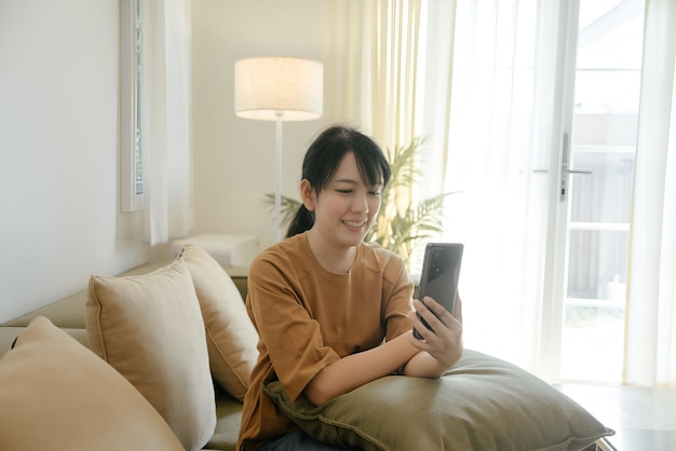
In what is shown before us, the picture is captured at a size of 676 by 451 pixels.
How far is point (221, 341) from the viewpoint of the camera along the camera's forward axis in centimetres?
175

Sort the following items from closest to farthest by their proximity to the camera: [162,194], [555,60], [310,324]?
[310,324] → [162,194] → [555,60]

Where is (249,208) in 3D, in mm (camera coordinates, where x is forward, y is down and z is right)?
(3602, -93, -490)

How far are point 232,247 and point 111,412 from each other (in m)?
1.94

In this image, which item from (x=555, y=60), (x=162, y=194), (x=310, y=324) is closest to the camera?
(x=310, y=324)

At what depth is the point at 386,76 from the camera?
3348mm

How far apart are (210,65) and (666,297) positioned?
266 centimetres

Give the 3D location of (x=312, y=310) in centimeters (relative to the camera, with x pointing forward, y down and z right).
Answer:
(127, 17, -5)

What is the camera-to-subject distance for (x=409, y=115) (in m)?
3.35

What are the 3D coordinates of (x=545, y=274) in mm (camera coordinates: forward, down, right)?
(3342, 254, 1075)

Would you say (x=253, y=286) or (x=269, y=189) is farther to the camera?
(x=269, y=189)

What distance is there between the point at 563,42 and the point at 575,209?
855mm

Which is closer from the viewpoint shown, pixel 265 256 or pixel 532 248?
pixel 265 256

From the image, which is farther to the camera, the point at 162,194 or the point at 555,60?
the point at 555,60

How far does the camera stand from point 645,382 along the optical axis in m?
3.25

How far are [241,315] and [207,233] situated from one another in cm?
174

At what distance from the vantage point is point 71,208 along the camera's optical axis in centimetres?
202

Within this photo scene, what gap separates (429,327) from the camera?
1.09 meters

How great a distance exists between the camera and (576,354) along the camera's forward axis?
345cm

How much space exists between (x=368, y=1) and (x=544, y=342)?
6.52ft

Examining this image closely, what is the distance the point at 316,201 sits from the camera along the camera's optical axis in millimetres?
1310

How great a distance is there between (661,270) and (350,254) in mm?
2483

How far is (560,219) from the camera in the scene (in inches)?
132
